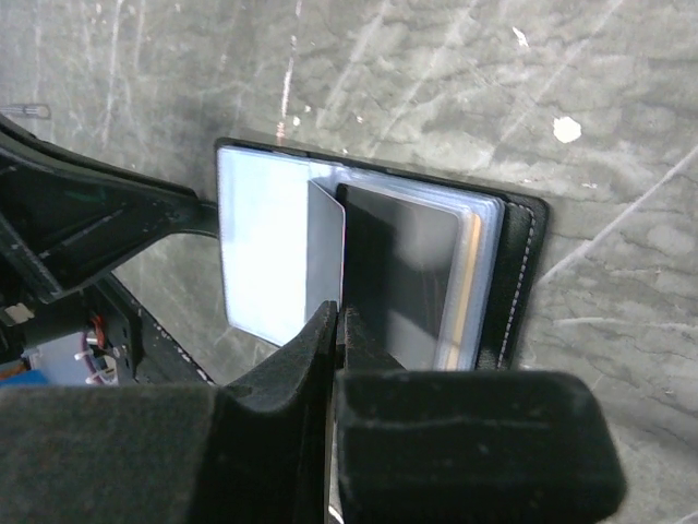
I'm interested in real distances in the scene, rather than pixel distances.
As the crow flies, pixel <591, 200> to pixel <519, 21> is 55 mm.
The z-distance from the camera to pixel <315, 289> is 188 mm.
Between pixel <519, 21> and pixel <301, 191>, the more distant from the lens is pixel <301, 191>.
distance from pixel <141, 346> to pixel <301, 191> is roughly 272 mm
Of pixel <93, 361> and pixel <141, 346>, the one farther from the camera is pixel <93, 361>.
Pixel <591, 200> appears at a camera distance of 120 mm.
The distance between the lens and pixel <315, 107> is 179 mm.
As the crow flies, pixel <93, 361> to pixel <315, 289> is 411 mm.
